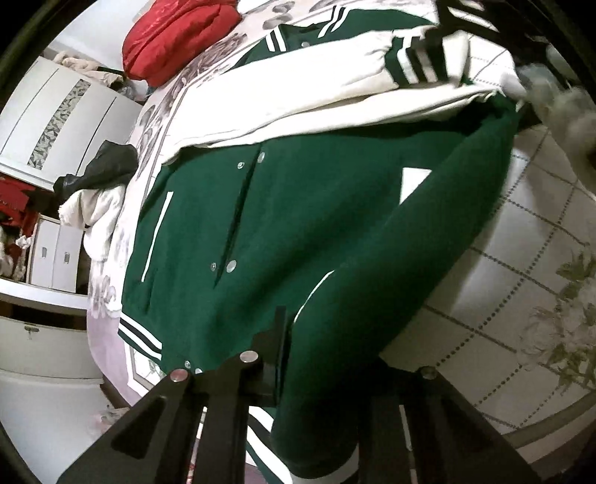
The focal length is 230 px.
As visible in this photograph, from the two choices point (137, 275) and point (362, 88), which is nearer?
point (362, 88)

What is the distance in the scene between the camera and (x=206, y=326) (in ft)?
0.712

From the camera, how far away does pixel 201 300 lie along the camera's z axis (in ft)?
0.787

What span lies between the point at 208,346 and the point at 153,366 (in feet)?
0.693

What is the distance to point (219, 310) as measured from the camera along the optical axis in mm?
215

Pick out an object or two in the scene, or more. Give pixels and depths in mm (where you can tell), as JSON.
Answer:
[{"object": "green jacket", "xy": [298, 231], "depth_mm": 195}, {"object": "striped hem", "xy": [141, 335], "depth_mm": 285}, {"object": "cream sleeve", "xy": [298, 97], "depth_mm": 231}, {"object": "bed", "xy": [522, 298]}]

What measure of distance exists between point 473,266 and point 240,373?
20.1 cm

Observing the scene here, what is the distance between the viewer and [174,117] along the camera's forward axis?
498 mm

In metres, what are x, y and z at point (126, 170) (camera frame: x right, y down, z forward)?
(-0.554, -0.272, 0.559)

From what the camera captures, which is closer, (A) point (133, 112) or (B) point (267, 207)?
(B) point (267, 207)

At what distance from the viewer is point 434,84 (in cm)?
15.1

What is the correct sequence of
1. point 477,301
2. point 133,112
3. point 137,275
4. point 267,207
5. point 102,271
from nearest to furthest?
point 477,301 → point 267,207 → point 137,275 → point 102,271 → point 133,112

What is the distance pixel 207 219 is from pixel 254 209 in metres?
0.076

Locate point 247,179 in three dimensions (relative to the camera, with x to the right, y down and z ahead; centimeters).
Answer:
(-5.6, -8.5, 24.9)

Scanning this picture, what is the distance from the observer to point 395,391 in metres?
0.059

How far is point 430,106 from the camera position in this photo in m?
0.151

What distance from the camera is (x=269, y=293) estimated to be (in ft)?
0.668

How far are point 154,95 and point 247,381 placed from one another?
1.373m
